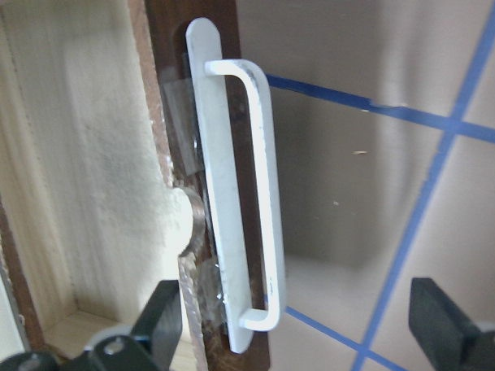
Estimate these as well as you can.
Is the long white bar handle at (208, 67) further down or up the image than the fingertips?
In the image, the long white bar handle at (208, 67) appears further up.
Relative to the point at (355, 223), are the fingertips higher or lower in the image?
In the image, the fingertips appear lower than the point at (355, 223).
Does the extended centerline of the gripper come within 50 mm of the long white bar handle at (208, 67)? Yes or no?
No.
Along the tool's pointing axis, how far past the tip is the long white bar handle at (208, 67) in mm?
56 mm in the pointing direction.
